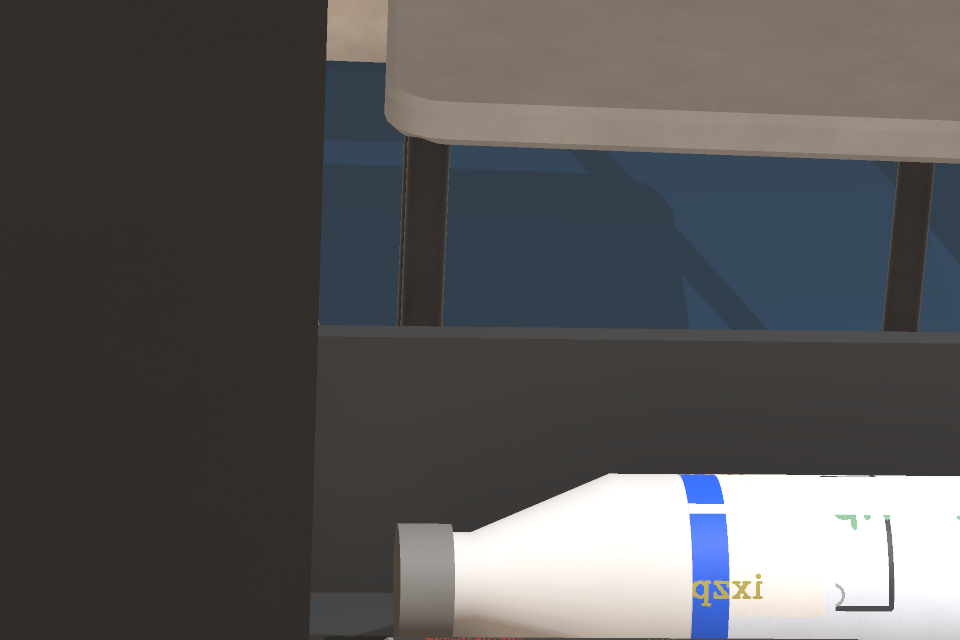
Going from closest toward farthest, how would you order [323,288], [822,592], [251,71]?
1. [251,71]
2. [822,592]
3. [323,288]

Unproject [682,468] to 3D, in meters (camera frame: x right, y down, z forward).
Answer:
(0.051, 0.038, 0.966)

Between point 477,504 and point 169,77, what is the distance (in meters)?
0.50

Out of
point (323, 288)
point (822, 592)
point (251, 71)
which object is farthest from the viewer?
point (323, 288)

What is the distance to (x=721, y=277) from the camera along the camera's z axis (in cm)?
338.8

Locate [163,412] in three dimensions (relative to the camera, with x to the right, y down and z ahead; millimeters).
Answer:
(-41, 12, 491)

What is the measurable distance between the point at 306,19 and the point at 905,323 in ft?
8.26

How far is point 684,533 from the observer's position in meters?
0.90

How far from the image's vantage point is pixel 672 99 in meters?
2.50

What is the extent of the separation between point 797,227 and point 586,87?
1.01 m

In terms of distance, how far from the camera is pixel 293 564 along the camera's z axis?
0.50 m

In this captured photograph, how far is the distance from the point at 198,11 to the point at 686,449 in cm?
50.7

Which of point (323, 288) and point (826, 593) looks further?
point (323, 288)

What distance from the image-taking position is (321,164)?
479mm

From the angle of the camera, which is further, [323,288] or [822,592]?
[323,288]

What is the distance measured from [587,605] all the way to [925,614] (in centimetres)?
8.0

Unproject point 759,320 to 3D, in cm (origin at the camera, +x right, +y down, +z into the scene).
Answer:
(24.3, 0.0, 330.7)

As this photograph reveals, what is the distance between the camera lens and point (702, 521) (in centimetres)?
90.5

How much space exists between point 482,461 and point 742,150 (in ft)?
5.06

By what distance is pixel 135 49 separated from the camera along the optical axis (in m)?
0.47

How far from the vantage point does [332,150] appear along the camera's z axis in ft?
11.88

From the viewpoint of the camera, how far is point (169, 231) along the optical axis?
481 millimetres
